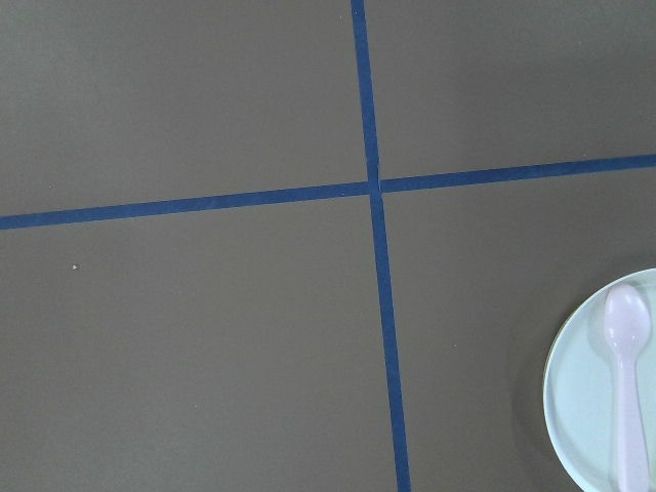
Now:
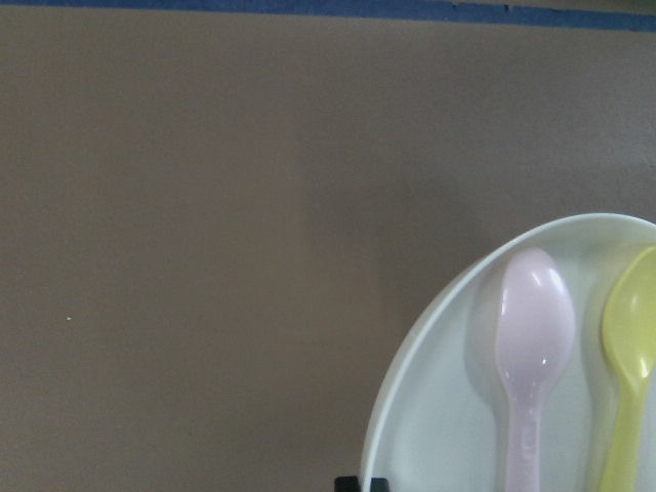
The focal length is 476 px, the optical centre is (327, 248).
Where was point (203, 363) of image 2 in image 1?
[519, 376]
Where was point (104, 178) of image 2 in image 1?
[470, 270]
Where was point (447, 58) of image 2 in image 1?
out of view
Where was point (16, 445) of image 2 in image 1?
[422, 411]
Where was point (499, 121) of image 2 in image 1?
out of view
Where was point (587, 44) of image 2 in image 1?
out of view
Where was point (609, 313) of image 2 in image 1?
out of view
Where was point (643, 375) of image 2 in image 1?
out of view
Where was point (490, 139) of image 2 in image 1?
out of view
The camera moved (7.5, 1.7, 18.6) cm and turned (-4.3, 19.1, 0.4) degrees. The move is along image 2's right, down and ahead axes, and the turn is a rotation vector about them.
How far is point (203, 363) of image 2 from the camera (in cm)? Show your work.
Match in image 1: (519, 376)
Lens distortion: small
With the camera's turn undone = (519, 376) rotated by (4.3, -19.1, -0.4) degrees = (350, 330)
Parallax in x = 350 − 203 = 147 px
Pixels from centre = 350 − 327 = 23 px
Depth = (focal length × move right − pixels from centre × move ahead) ÷ parallax = (476 × 7.5 − 23 × 18.6) ÷ 147 = (3570 − 427.8) ÷ 147 = 3142.2 ÷ 147 = 21.4 cm
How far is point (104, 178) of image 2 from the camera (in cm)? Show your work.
Match in image 1: (470, 270)
Lens distortion: small
With the camera's turn undone = (470, 270) rotated by (4.3, -19.1, -0.4) degrees = (307, 233)
Parallax in x = 307 − 104 = 203 px
Pixels from centre = 307 − 327 = -20 px
Depth = (focal length × move right − pixels from centre × move ahead) ÷ parallax = (476 × 7.5 − (-20) × 18.6) ÷ 203 = (3570 − (-372)) ÷ 203 = 3942 ÷ 203 = 19.4 cm
